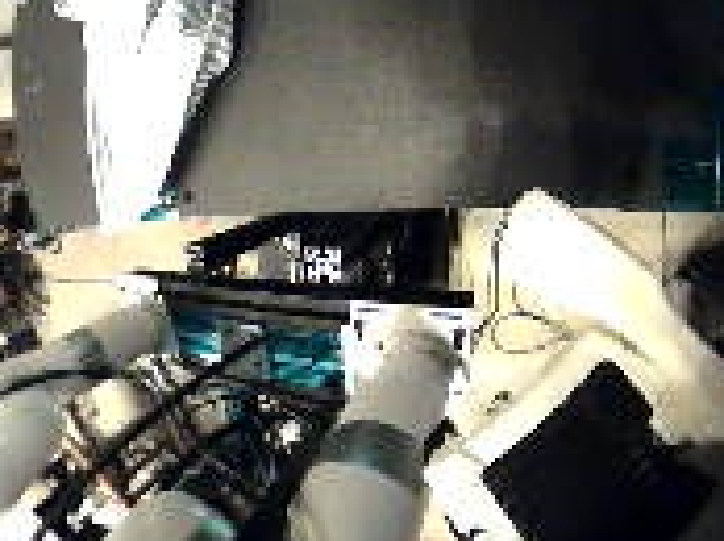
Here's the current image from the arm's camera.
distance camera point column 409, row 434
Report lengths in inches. 9.1in.
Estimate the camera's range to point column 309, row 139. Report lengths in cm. 22.5cm.
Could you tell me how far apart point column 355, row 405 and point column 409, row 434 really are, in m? 0.058m.
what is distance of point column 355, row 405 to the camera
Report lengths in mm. 269mm.
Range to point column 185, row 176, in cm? 27.8cm.
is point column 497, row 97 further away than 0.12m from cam Yes.
